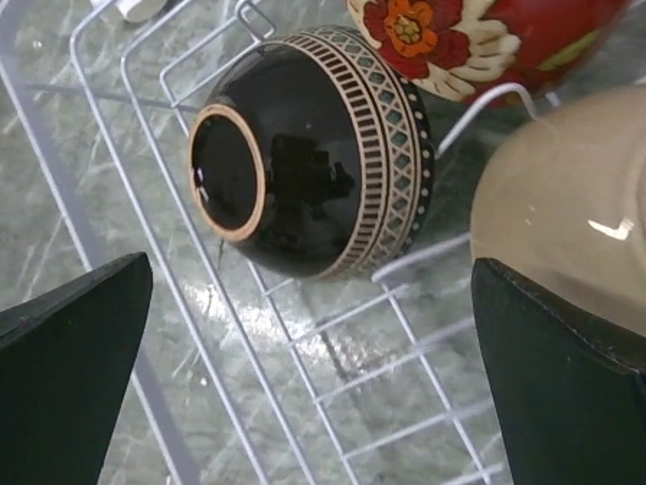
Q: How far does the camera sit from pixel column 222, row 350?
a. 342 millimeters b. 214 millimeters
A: a
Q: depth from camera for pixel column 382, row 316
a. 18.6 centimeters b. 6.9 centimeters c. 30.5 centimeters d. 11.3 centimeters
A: c
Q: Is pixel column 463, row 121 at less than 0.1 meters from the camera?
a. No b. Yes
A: a
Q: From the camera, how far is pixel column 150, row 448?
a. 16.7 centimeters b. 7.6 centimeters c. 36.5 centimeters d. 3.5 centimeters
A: c
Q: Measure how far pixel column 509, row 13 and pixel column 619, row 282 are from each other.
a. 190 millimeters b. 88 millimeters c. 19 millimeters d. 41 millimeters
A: b
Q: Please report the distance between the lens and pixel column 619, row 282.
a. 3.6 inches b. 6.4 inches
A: b
